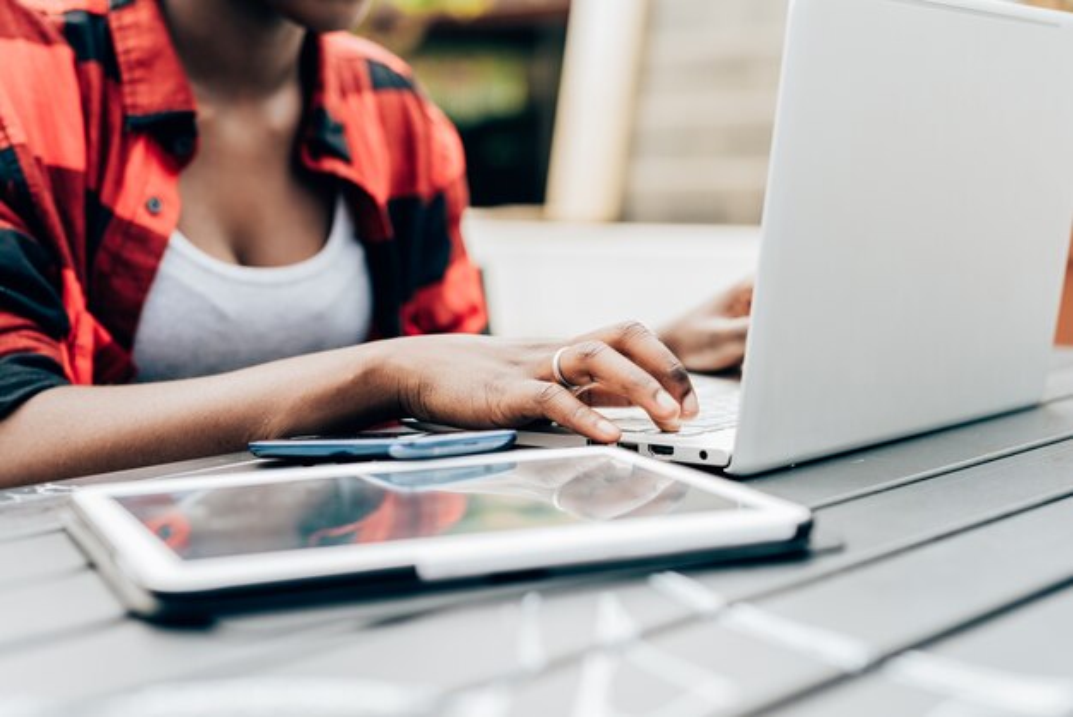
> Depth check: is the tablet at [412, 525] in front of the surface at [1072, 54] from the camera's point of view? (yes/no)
Yes.
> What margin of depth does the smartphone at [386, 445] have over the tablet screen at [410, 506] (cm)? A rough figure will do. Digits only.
10
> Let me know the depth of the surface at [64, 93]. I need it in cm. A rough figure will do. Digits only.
100
